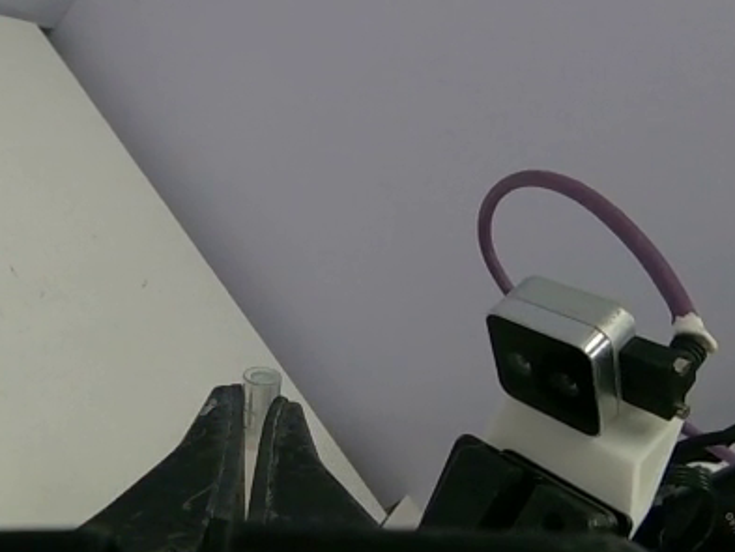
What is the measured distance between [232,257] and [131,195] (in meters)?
0.136

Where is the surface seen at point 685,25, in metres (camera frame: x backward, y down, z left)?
(-0.673, -0.213, -0.269)

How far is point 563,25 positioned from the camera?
70.8 centimetres

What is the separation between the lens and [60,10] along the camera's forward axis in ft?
2.840

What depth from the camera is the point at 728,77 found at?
0.667m

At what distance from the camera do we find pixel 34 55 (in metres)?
0.802

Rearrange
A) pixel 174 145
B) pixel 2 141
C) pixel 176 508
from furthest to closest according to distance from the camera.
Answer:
pixel 174 145, pixel 2 141, pixel 176 508

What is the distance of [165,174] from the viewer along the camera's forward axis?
86.5 cm

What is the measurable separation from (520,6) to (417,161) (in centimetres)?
16.9

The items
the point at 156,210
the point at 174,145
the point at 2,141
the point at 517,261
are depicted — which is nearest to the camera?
the point at 2,141

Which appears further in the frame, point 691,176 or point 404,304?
point 404,304

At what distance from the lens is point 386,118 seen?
77.2 cm

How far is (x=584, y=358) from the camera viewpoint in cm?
22.5

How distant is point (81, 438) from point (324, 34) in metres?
0.485

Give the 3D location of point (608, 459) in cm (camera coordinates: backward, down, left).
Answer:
(-23.6, 5.8, -7.5)

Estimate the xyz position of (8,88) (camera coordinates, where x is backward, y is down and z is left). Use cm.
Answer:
(-72.1, -19.0, 36.3)

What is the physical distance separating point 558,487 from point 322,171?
0.599 meters

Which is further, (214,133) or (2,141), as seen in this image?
(214,133)

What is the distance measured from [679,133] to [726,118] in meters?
0.037

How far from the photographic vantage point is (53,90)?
786 mm

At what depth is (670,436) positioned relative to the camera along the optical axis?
0.237 meters

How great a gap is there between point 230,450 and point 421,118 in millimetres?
680

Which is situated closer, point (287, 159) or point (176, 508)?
point (176, 508)
